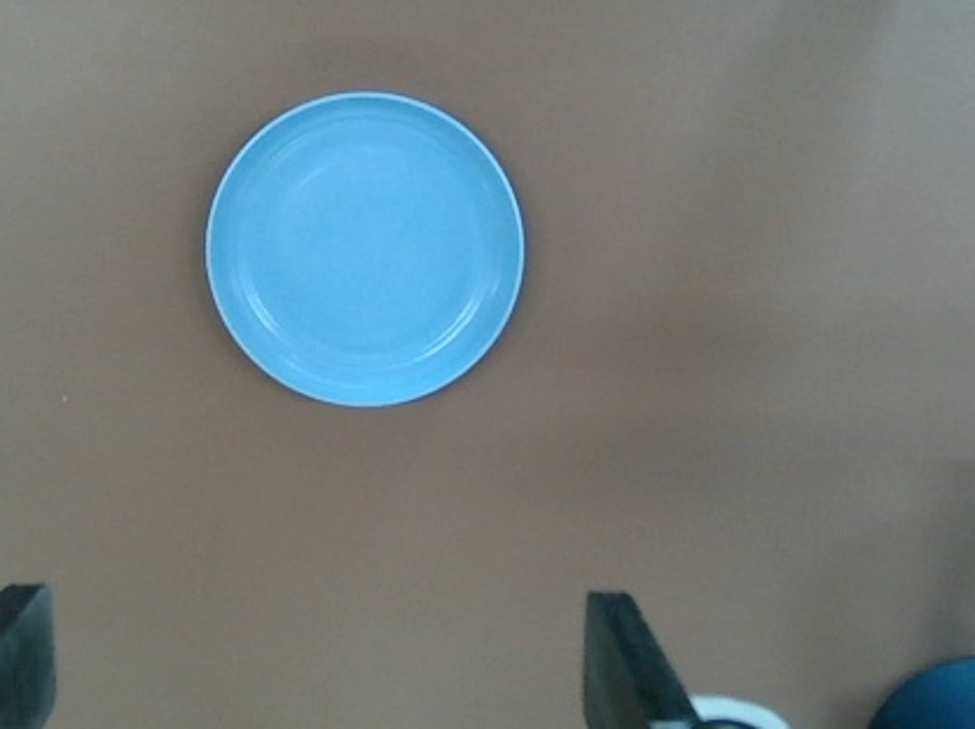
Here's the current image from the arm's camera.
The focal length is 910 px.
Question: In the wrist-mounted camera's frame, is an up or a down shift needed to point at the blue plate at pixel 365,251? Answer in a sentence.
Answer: Camera frame says up.

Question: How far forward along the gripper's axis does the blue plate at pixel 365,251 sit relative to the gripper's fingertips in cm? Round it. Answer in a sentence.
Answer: It's 43 centimeters.

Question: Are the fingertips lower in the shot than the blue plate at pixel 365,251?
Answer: Yes.

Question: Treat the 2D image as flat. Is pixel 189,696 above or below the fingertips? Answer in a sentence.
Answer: In the 2D image, pixel 189,696 is below the fingertips.

